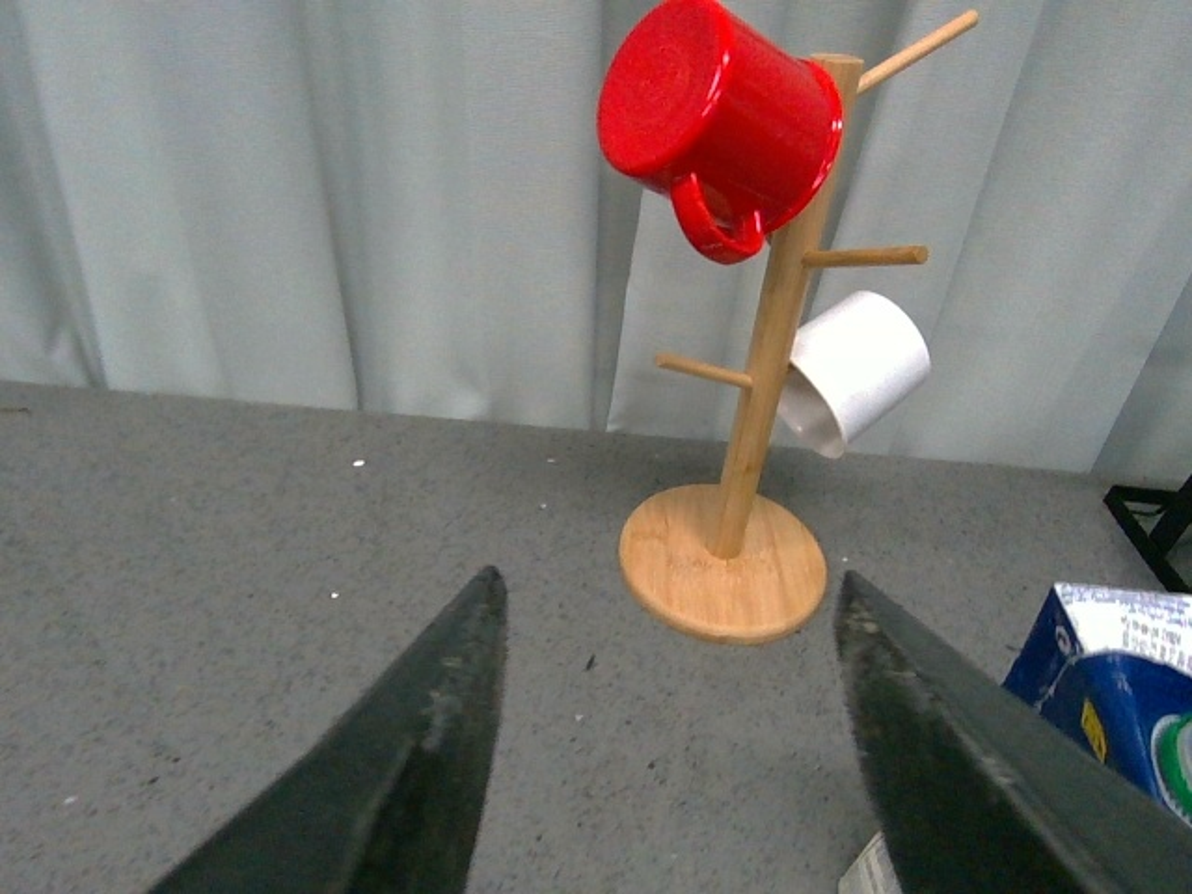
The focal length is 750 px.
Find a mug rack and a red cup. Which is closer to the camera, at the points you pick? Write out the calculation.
Mug rack: at (717, 559), depth ≈ 46.1 cm
Red cup: at (727, 125), depth ≈ 25.5 cm
Comparison: 25.5 < 46.1
Closer to the camera: red cup
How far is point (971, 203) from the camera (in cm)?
45.8
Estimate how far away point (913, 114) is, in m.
0.427
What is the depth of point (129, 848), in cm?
31.2
